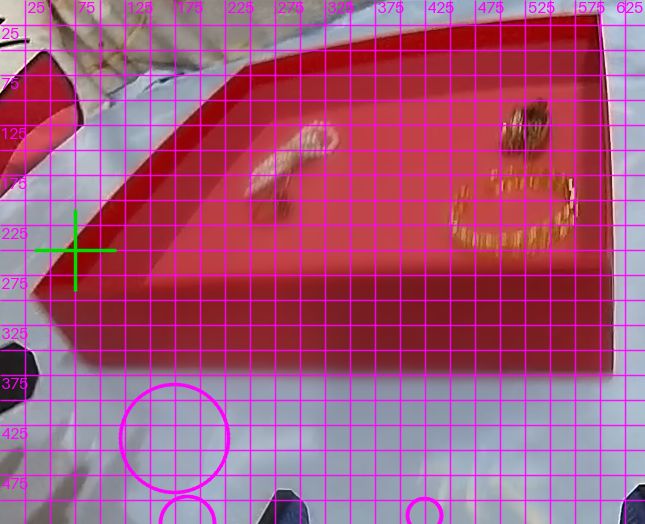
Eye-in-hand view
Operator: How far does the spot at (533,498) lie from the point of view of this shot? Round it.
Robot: around 6 inches
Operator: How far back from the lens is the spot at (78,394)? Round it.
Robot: around 11 inches
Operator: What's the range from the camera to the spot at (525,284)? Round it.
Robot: around 7 inches
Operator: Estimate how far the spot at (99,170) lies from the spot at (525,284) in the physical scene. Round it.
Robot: around 16 inches
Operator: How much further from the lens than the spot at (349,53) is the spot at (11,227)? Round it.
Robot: around 4 inches
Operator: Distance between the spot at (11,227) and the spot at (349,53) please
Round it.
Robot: around 13 inches
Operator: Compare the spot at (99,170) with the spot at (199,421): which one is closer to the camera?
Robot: the spot at (199,421)
